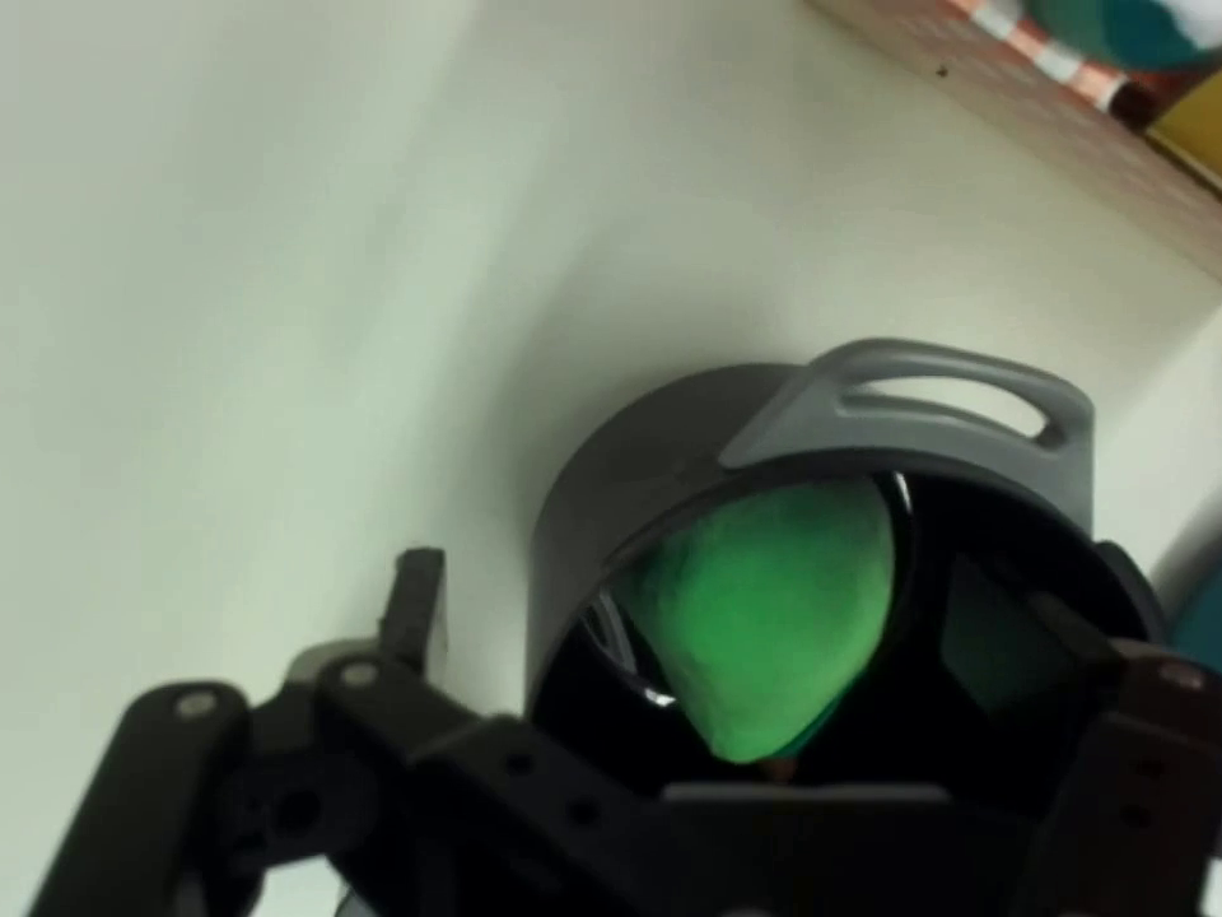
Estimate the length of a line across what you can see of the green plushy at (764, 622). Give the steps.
Actual span ≈ 5.3 cm
Edge pixels: (666, 681), (894, 546)
Span in the image = √((894 − 666)² + (681 − 546)²) = 265 px
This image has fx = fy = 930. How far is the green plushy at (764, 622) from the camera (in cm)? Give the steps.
Distance from the camera = focal length × actual span / span in the image = 930 × 5.3 / 265 = 18.6 cm
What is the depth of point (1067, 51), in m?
0.12
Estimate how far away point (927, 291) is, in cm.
22.6
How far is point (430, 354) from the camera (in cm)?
22.4
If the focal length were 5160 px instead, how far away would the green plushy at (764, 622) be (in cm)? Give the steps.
Distance from the camera = focal length × actual span / span in the image = 5160 × 5.3 / 265 = 103.2 cm
